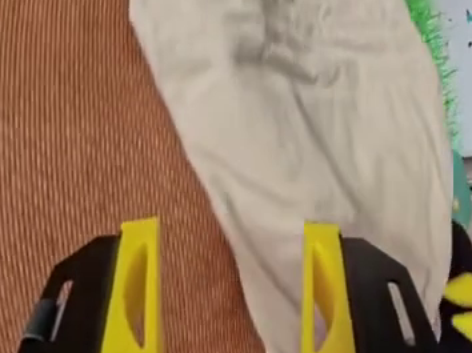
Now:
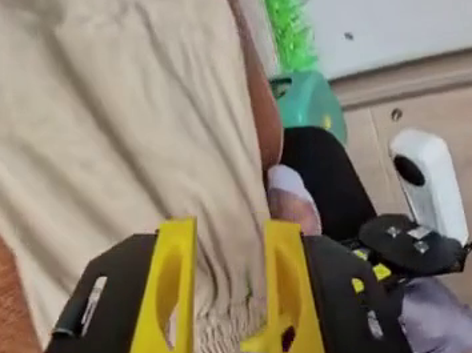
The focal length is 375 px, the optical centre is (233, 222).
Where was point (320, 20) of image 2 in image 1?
[464, 95]
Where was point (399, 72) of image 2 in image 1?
out of view
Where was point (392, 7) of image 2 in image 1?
out of view
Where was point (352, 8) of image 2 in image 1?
out of view
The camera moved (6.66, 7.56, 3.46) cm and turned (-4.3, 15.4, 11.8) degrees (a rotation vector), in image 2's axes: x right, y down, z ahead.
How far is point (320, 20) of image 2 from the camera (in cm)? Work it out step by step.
Match in image 1: (464, 95)
Lens distortion: too large to triangulate
Depth: about 138.9 cm
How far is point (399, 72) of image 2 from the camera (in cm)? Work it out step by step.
Match in image 1: out of view, so can't triangulate
Depth: about 134.4 cm
